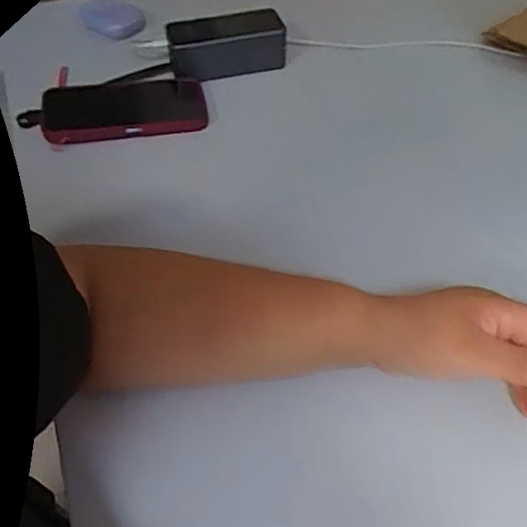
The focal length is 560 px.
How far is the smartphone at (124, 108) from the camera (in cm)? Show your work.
Edge pixels: (40, 117), (206, 105)
Actual span parallel to the image plane ≈ 18.3 cm
Apparent span = √((206 - 40)² + (117 - 105)²) = 166 px
Depth = focal length × actual span / apparent span = 560 × 18.3 / 166 = 61.7 cm
